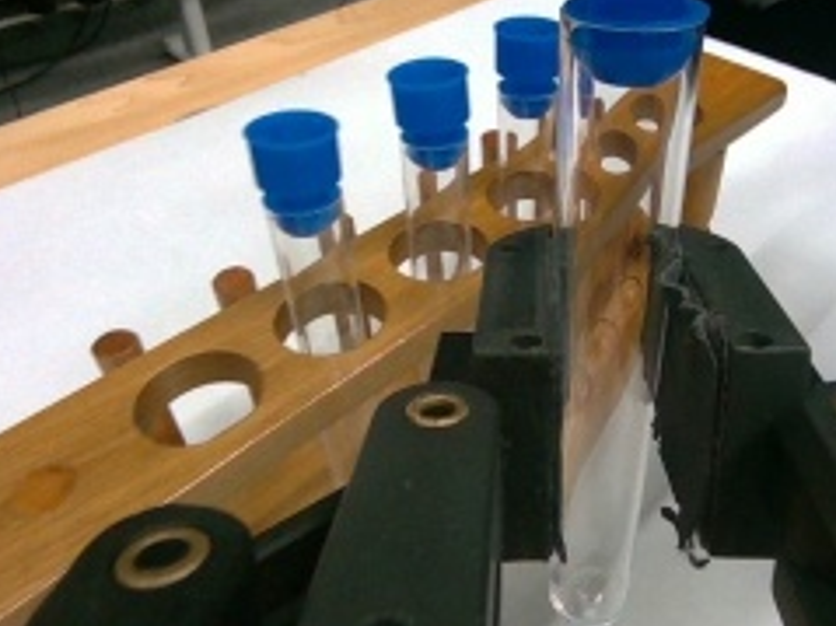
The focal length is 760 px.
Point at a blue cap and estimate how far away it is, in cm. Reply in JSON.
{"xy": [292, 134], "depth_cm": 13.4}
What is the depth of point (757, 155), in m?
0.371
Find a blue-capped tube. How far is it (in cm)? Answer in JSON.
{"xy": [428, 82], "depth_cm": 15.1}
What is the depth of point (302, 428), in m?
0.139
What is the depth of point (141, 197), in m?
0.327
